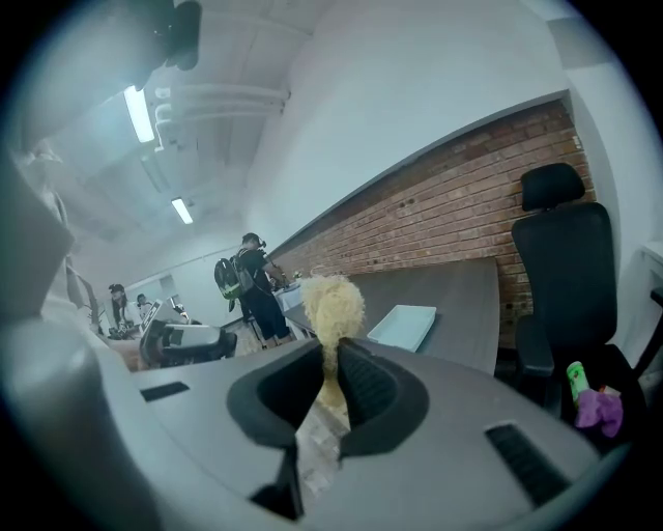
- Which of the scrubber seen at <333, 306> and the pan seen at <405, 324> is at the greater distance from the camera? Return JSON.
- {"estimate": "pan"}
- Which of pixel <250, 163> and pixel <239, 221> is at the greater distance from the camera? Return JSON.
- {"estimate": "pixel <239, 221>"}
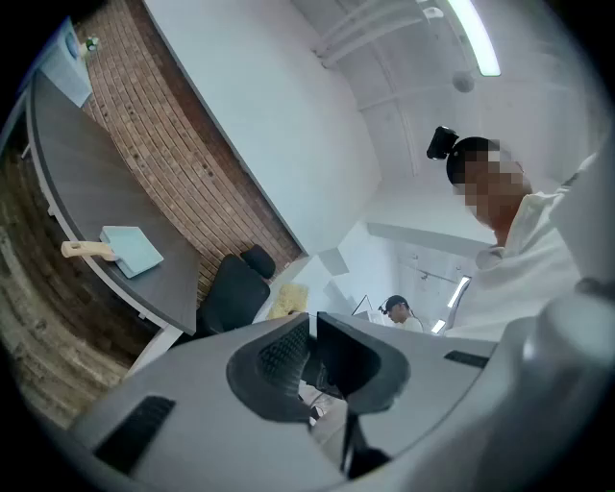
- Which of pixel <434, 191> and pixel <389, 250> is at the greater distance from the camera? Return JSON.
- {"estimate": "pixel <389, 250>"}
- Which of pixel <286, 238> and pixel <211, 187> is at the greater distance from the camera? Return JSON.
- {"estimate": "pixel <286, 238>"}
